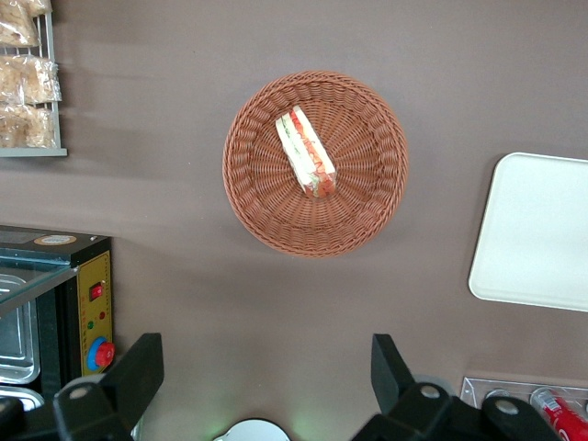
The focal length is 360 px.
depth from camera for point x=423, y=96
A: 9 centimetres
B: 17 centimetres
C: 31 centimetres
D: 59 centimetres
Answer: D
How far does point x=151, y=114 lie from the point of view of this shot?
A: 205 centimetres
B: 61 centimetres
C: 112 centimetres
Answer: B
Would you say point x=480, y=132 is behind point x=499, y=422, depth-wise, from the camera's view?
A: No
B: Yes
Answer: B
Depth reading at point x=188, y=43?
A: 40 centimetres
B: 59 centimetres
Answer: B
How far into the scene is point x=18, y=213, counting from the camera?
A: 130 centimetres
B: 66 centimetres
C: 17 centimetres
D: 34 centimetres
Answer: B
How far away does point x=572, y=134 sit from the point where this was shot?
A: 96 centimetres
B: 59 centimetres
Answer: B
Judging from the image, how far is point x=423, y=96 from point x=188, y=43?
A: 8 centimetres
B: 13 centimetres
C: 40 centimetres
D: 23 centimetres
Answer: C
